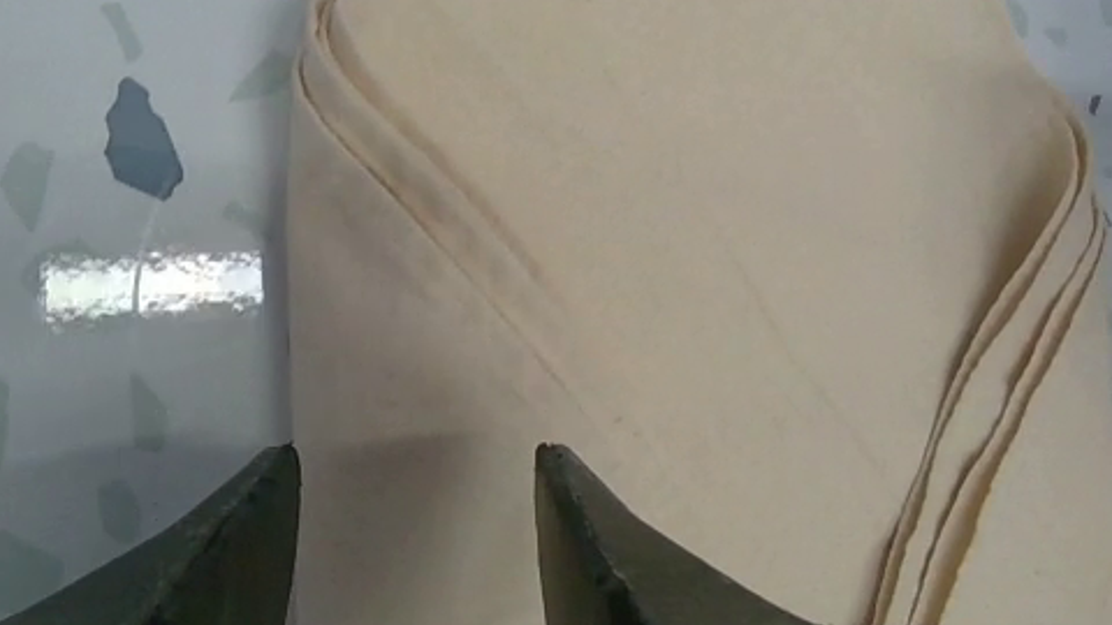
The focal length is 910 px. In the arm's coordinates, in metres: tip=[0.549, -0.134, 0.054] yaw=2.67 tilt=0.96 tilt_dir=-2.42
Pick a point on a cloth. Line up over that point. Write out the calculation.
Cloth: at (689, 170)
Where the gripper would land: (356, 437)
Error right in the picture: about 0.093 m
Error up in the picture: about 0.061 m
Picture right, in the arm's axes = (cos(yaw), sin(yaw)) = (cos(2.67), sin(2.67)) = (-0.891, 0.454)
Picture up, in the arm's axes = (-sin(yaw), cos(yaw)) = (-0.454, -0.891)
Move = error right * picture right + error up * picture up = 0.093 * (-0.891, 0.454) + 0.061 * (-0.454, -0.891) = (-0.111, -0.012) m
Target = tip + move = (0.549, -0.134) + (-0.111, -0.012) = (0.438, -0.146) m
Distance to move = sqrt((-0.111)^2 + (-0.012)^2) = 0.112 m
Lined up already (within 0.02 m)? 0.112 >= 0.02, so no
